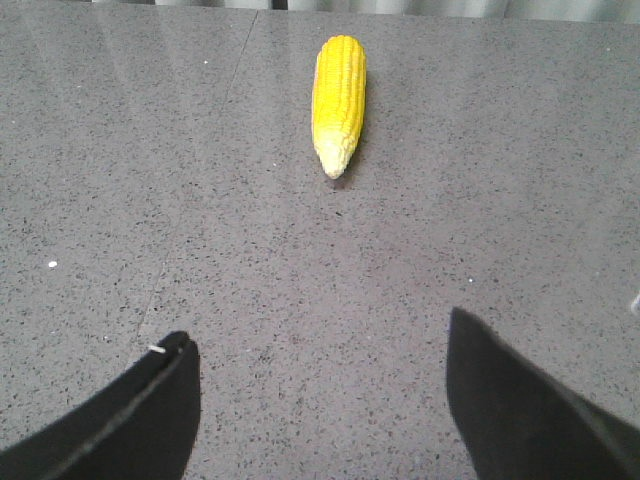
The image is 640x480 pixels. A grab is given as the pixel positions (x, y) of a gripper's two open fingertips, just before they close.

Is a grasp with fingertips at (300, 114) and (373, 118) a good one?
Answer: Yes

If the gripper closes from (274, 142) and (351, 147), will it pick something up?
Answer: No

